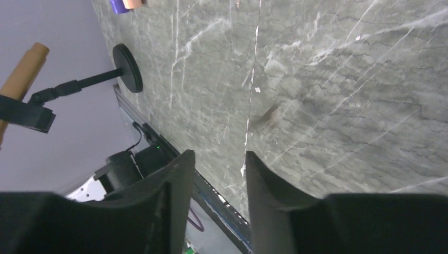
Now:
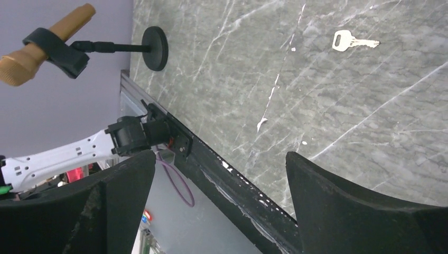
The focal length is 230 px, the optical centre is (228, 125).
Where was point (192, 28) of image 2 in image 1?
[150, 49]
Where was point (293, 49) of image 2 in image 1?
[257, 89]
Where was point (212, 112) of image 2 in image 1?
[196, 144]
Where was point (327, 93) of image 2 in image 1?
[310, 155]
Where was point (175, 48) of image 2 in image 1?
[144, 70]
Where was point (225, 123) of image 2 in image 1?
[210, 159]
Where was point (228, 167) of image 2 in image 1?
[225, 202]
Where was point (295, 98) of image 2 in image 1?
[273, 152]
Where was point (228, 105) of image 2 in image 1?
[207, 141]
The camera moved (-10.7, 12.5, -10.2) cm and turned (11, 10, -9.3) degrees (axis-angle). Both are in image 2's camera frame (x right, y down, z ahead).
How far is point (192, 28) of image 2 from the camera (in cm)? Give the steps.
Match in image 1: (150, 49)
Lens distortion: small
With the camera's turn undone = (150, 49) rotated by (-11, -10, 9.3) degrees = (118, 77)
Shift in x = 118 - 192 = -74 px
Pixels from centre = 118 - 228 = -110 px
Depth = (focal length × move right - pixels from centre × move ahead) / shift = (230 × (-10.7) - (-110) × (-10.2)) / (-74) = (-2461 - 1122) / (-74) = -3583 / (-74) = 48.4 cm
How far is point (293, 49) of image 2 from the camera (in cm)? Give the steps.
Match in image 1: (257, 89)
Lens distortion: small
With the camera's turn undone = (257, 89) rotated by (-11, -10, 9.3) degrees = (218, 135)
Shift in y = 135 - 49 = 86 px
Pixels from centre = 135 - 125 = 10 px
Depth = (focal length × move down - pixels from centre × move ahead) / shift = (230 × 12.5 - 10 × (-10.2)) / 86 = (2875 - (-102)) / 86 = 2977 / 86 = 34.6 cm
